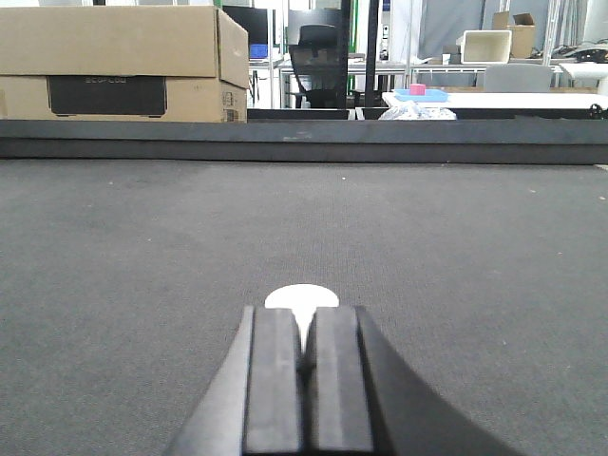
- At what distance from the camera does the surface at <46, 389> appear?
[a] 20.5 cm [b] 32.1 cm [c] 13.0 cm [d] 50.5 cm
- b
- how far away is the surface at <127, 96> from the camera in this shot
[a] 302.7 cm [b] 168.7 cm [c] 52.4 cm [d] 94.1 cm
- d
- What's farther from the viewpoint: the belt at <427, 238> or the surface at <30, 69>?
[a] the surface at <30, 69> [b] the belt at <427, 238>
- a
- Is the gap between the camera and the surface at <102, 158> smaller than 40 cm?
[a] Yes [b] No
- b
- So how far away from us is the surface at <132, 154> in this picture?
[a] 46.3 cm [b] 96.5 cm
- b
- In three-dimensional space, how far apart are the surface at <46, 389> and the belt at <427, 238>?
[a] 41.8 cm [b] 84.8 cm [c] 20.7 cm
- a
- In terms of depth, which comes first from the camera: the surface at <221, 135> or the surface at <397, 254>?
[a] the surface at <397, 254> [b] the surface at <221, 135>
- a
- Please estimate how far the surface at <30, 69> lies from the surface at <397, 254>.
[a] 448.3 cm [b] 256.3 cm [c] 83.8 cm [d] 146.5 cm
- c
